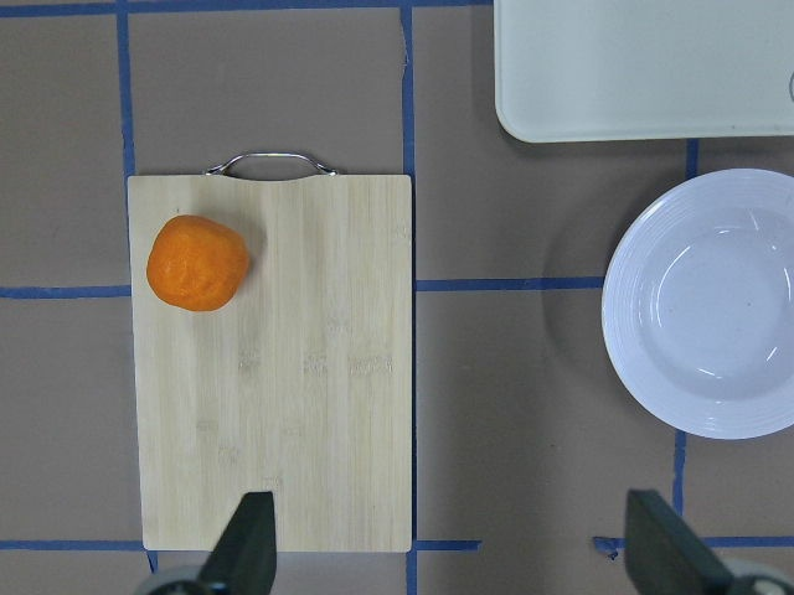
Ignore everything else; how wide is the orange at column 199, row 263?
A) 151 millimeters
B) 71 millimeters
B
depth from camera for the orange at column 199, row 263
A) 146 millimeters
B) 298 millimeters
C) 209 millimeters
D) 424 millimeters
D
